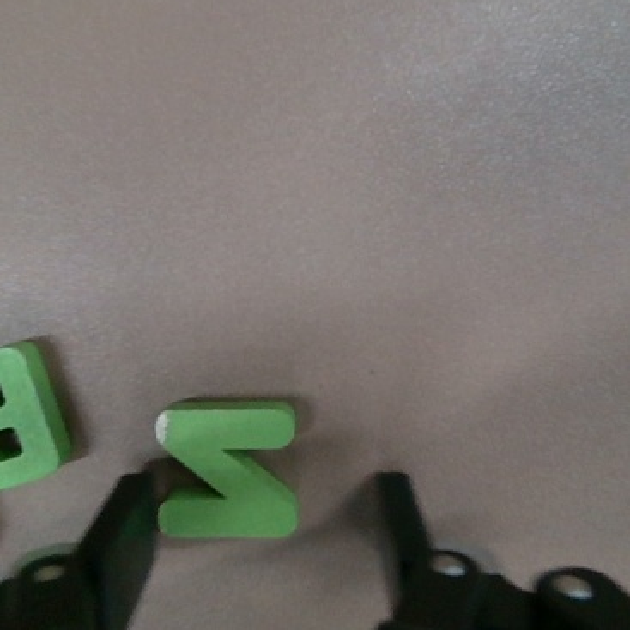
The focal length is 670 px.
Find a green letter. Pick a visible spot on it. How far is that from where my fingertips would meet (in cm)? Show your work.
Where the fingertips would meet: at (262, 503), depth ~ 16.4 cm
Green letter: at (208, 435), depth ~ 15.0 cm
Ahead = object depth - fingertip depth = 15.0 - 16.4 = -1.4 cm
Right of the fingertips ~ -1.1 cm
Down from the fingertips ~ -2.1 cm
Total distance = sqrt(ahead**2 + right**2 + down**2) = sqrt((-1.4)**2 + (-1.1)**2 + (-2.1)**2) = 2.8 cm
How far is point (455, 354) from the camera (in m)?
0.151
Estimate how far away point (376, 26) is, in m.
0.149
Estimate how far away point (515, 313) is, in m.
0.150
